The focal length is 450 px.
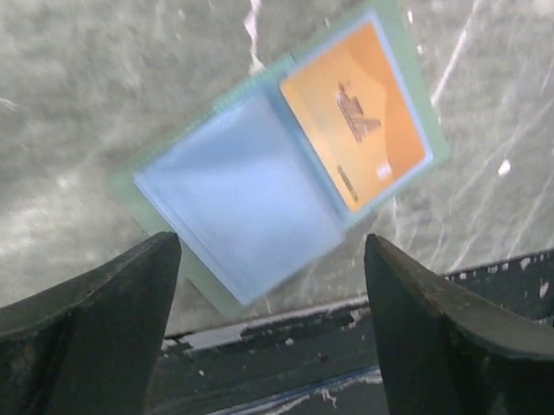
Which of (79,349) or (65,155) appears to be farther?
(65,155)

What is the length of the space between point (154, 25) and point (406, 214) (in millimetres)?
176

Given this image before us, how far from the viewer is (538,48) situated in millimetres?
262

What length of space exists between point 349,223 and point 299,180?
1.69 inches

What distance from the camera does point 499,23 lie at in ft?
0.80

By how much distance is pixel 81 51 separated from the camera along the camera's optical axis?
0.587ft

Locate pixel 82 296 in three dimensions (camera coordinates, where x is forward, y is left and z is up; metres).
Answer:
(0.090, 0.038, -0.018)

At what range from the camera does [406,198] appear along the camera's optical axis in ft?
0.88

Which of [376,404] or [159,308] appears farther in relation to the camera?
[376,404]

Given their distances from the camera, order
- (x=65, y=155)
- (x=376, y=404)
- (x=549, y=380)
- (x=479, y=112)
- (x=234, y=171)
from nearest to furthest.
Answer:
(x=549, y=380) < (x=65, y=155) < (x=234, y=171) < (x=479, y=112) < (x=376, y=404)

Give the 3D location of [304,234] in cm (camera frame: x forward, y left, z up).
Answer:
(24.1, -1.4, -1.4)

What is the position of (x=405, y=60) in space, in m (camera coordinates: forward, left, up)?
(0.231, -0.067, 0.077)

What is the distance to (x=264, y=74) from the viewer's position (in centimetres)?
20.9

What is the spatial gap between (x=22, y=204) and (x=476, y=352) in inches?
7.46

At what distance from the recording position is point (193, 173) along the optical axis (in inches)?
8.20

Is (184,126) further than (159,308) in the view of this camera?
Yes

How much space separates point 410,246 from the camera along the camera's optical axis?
0.28 meters

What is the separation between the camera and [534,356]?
52 mm

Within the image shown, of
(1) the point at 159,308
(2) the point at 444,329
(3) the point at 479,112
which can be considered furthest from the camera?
(3) the point at 479,112

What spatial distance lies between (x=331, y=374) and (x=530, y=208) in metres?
0.18

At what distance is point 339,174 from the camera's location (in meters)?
0.24

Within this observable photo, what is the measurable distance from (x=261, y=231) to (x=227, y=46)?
0.296ft

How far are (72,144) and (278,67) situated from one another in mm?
97
